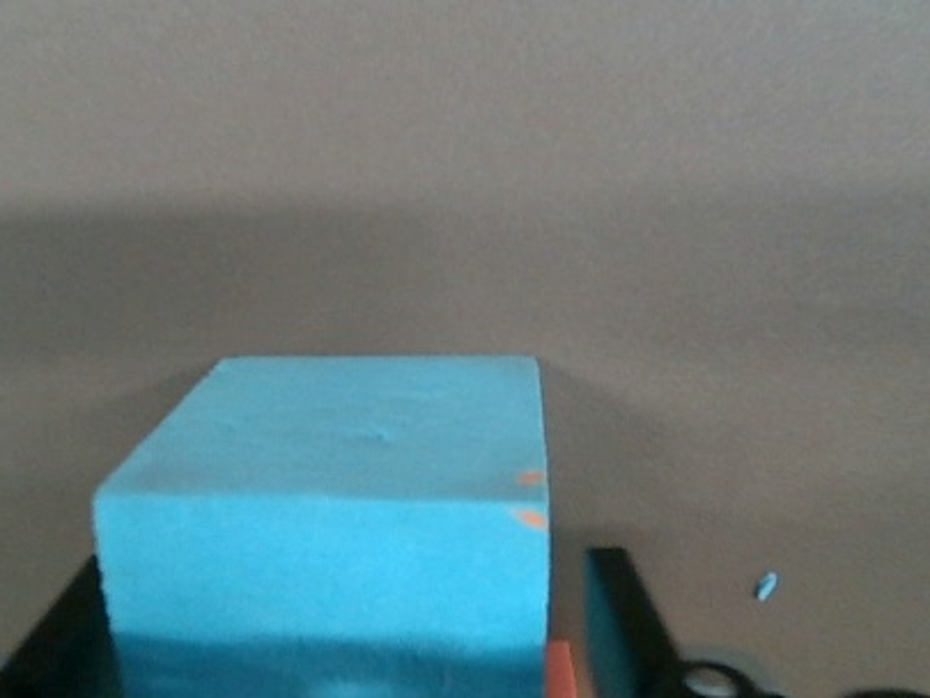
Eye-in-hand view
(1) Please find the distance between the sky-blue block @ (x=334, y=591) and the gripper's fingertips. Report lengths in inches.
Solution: ~1.8 inches.
